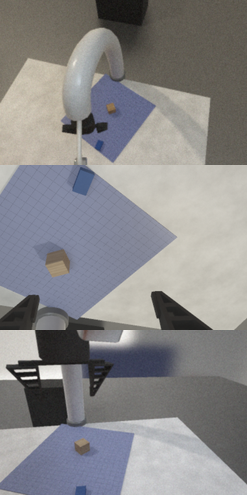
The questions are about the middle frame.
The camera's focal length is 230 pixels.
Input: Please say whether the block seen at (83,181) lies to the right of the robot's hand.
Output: No.
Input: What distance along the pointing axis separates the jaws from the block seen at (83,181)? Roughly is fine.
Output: 277 mm.
